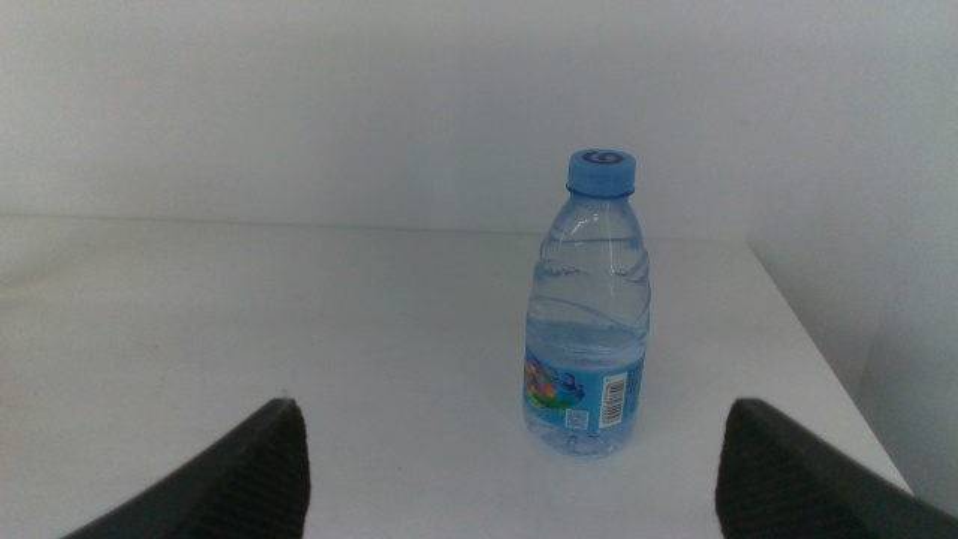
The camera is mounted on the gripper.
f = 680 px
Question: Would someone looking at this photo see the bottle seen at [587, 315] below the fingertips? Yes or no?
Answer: no

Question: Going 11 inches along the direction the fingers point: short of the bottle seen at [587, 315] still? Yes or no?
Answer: no

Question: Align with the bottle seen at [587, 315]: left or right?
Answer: right

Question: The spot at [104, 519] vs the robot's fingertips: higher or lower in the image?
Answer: lower

